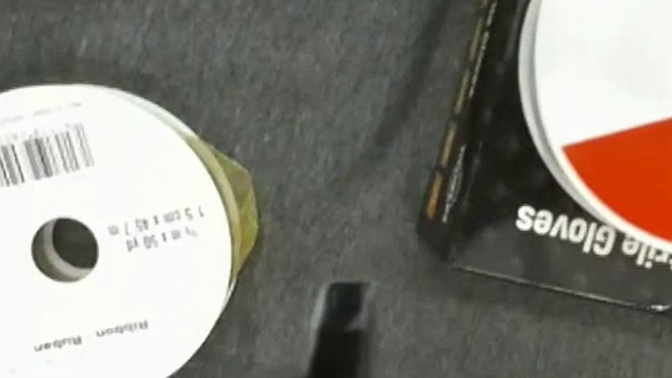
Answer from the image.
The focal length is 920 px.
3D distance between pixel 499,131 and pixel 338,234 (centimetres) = 8.1
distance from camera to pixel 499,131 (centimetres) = 25.6
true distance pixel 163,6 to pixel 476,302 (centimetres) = 14.5
